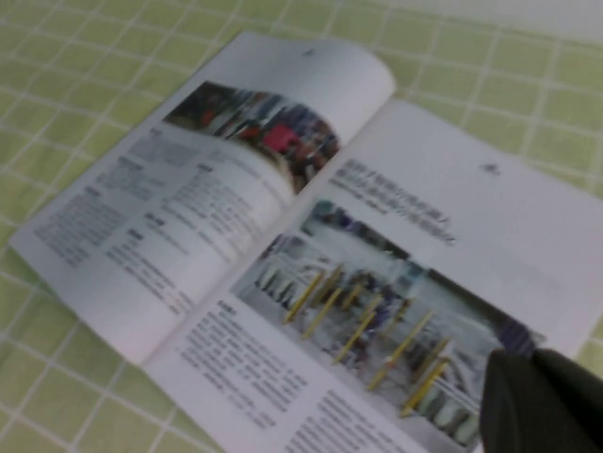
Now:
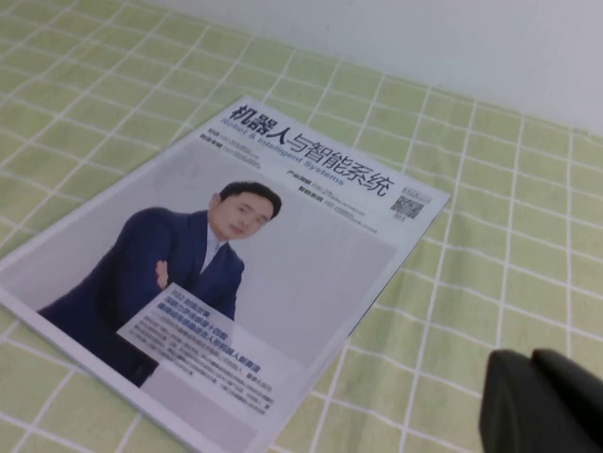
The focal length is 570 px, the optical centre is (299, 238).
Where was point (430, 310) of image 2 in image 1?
out of view
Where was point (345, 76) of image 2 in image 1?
[519, 46]
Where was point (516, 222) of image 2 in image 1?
out of view
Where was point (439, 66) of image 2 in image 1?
out of view
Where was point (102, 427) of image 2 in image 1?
out of view
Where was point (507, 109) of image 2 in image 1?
out of view
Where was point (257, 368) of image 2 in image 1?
out of view
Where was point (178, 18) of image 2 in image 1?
out of view
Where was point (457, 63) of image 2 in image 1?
out of view
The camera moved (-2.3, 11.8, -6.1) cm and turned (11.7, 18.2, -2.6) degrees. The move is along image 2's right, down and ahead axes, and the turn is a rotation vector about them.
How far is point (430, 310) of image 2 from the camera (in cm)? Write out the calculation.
Same point in image 1: out of view, so can't triangulate
Estimated depth ≈ 40.7 cm
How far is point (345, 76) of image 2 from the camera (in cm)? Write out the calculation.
Same point in image 1: (519, 46)
Lens distortion: small
Without the rotation = (519, 46) rotated by (-11.7, -18.2, 2.6) degrees = (327, 183)
Shift in y = 183 - 76 = 107 px
Pixels from centre = 183 - 238 = -55 px
Depth = (focal length × move down - pixels from centre × move ahead) / shift = (570 × 11.8 - (-55) × (-6.1)) / 107 = (6726 - 335.5) / 107 = 6390.5 / 107 = 59.7 cm
